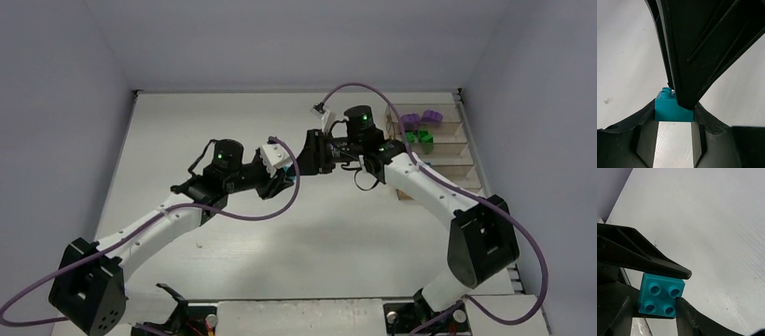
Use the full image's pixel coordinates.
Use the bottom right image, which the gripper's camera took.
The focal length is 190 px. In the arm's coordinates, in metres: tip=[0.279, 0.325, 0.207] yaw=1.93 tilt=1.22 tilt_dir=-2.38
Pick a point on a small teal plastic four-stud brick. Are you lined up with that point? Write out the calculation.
Small teal plastic four-stud brick: pixel (661, 296)
Spot straight below the gripper: (653, 300)
Gap right in the picture ≈ 0.006 m
Gap up in the picture ≈ 0.003 m
Picture right, in the arm's axes = (cos(yaw), sin(yaw)) = (cos(1.93), sin(1.93)) = (-0.352, 0.936)
Picture up, in the arm's axes = (-sin(yaw), cos(yaw)) = (-0.936, -0.352)
Move = gap right × picture right + gap up × picture up = 0.006 × (-0.352, 0.936) + 0.003 × (-0.936, -0.352) = (-0.005, 0.005) m
Goal = tip + move = (0.279, 0.325) + (-0.005, 0.005) = (0.274, 0.330) m
Distance to move = √((-0.005)² + 0.005²) = 0.007 m
Lined up (within 0.02 m)? 0.007 < 0.02, so yes
